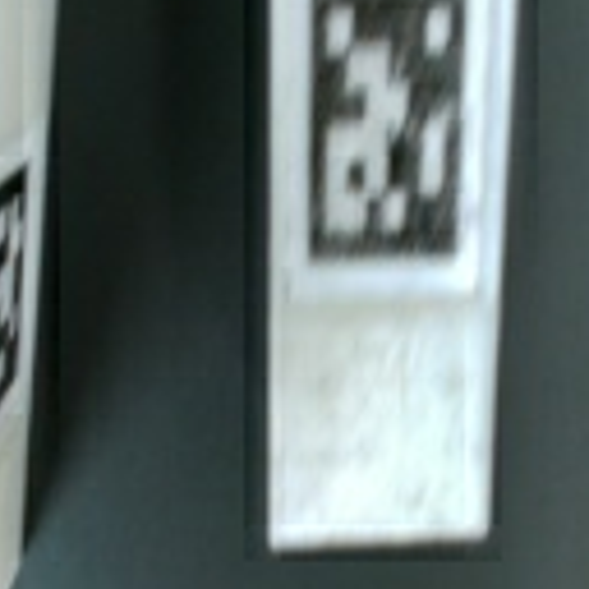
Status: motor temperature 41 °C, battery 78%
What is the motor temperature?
The motor temperature is 41 °C.

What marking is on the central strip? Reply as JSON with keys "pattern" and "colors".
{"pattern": "blocky code-like marker", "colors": ["black", "white"]}

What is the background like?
A plain dark grey surface

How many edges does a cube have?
A cube has 12 edges.

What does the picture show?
A blurry close-up of a pale strip with a black-and-white square-patterned marker on it, with part of another marked pale piece at the left edge.

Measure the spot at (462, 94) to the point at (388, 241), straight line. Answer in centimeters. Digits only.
1.4

